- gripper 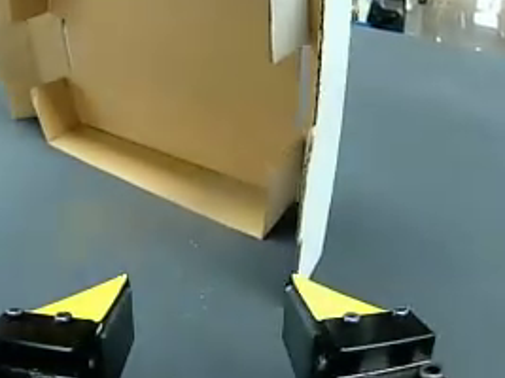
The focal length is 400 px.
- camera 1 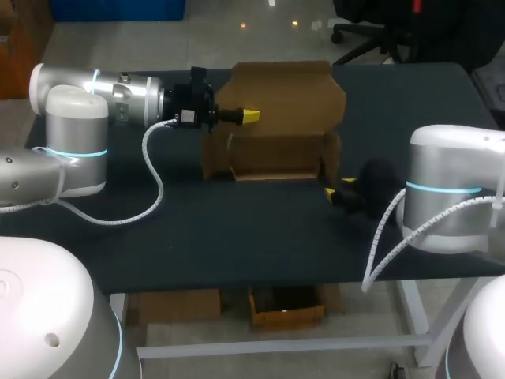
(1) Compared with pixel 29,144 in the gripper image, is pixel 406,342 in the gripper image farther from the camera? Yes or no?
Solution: no
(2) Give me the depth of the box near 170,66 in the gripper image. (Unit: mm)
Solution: 218 mm
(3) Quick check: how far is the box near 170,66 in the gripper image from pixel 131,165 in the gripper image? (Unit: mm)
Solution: 73 mm
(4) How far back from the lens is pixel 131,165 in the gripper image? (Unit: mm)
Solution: 253 mm
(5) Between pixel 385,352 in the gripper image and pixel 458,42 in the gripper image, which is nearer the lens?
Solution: pixel 385,352 in the gripper image
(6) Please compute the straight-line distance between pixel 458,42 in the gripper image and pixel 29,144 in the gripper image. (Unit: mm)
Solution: 3331 mm
